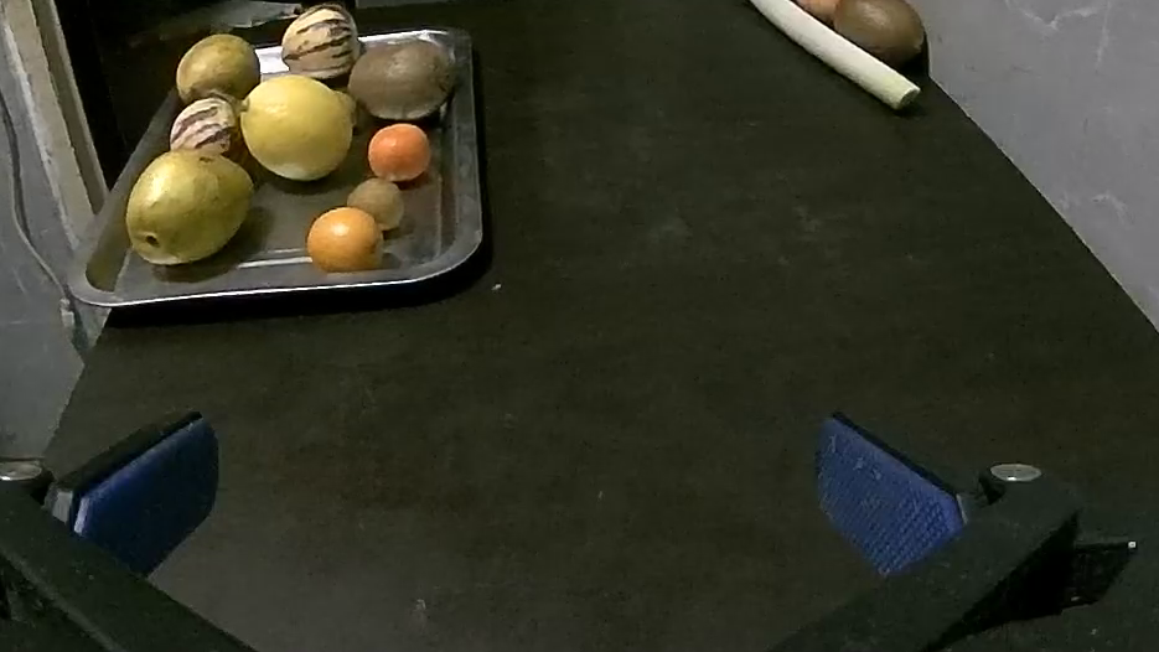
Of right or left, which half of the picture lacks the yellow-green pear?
Right.
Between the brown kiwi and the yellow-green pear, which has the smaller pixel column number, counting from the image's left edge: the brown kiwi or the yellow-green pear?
The yellow-green pear.
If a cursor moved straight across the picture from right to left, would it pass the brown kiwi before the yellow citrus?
Yes.
